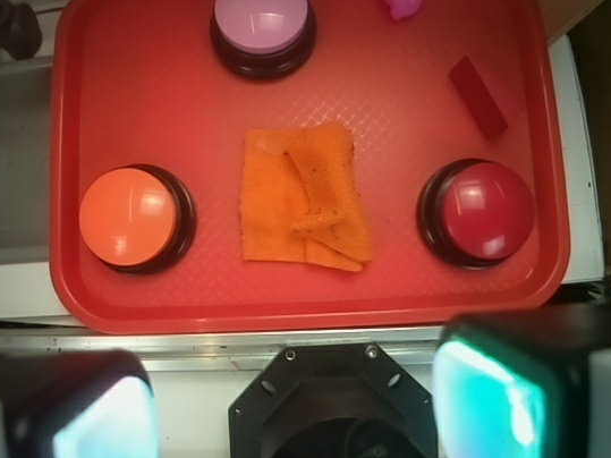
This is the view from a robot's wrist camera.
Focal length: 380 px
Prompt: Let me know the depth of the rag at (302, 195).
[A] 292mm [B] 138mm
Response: A

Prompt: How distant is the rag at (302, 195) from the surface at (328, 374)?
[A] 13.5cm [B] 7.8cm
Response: A

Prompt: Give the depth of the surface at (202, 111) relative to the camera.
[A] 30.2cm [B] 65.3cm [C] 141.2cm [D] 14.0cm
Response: A

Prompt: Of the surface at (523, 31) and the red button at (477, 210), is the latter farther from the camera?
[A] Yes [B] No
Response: B

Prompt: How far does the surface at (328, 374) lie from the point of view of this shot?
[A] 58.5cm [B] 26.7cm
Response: B

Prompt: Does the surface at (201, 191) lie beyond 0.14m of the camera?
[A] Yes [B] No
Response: A

